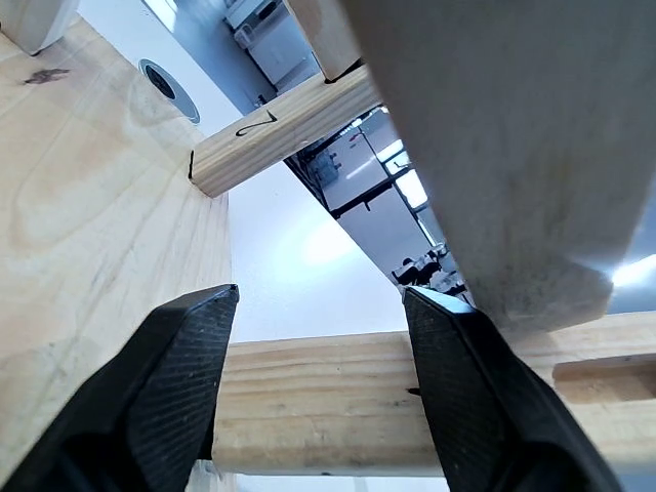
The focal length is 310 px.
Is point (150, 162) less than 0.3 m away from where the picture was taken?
yes
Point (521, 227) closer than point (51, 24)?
yes
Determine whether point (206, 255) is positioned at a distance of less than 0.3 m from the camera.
yes
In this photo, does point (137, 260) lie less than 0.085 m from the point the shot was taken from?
no
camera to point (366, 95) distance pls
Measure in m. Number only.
0.195
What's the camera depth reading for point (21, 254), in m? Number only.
0.082
